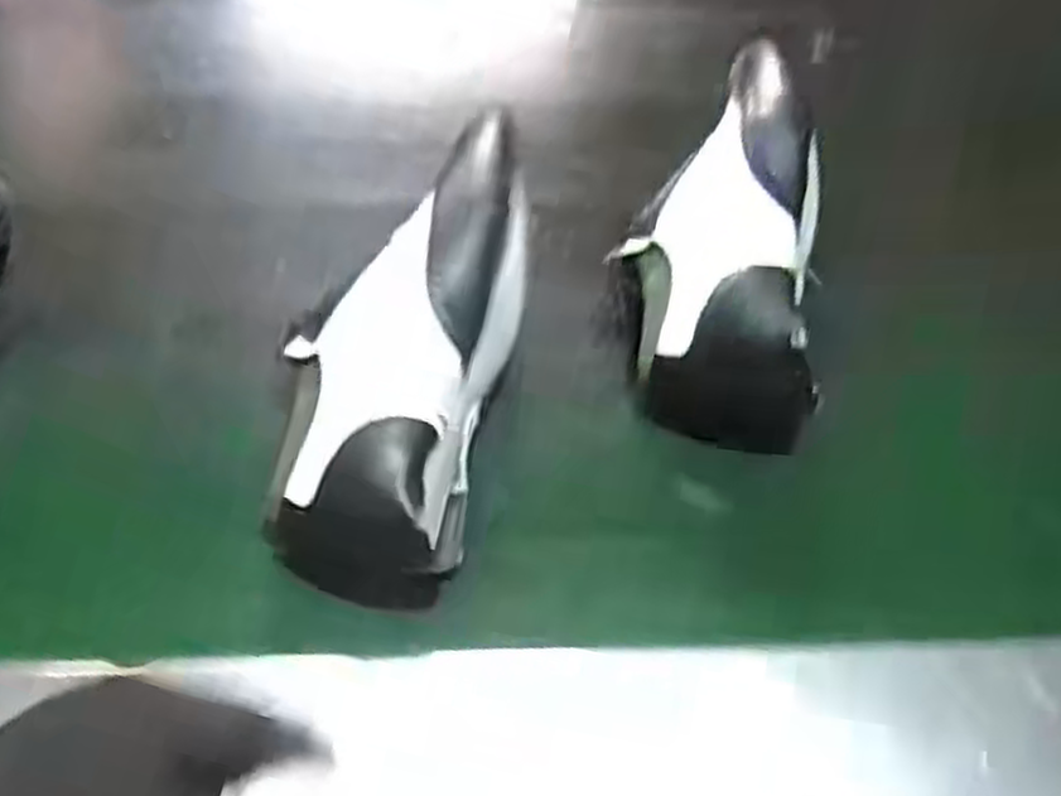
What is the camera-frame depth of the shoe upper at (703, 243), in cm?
59.4
